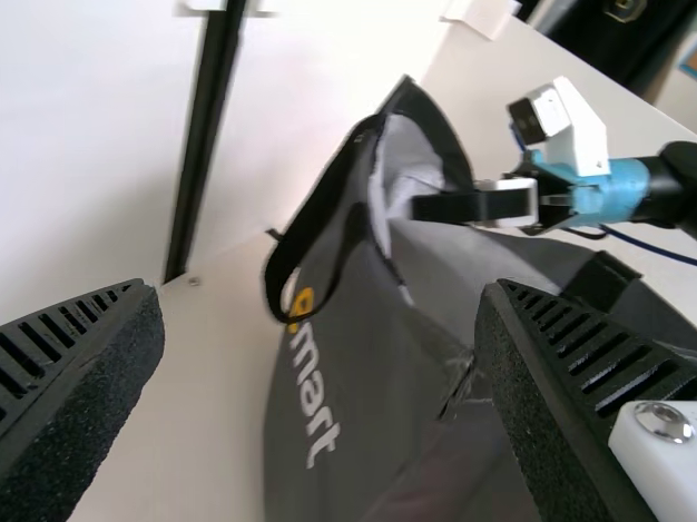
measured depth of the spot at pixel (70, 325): 90 millimeters
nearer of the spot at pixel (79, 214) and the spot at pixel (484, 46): the spot at pixel (79, 214)
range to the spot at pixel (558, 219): 345 millimeters
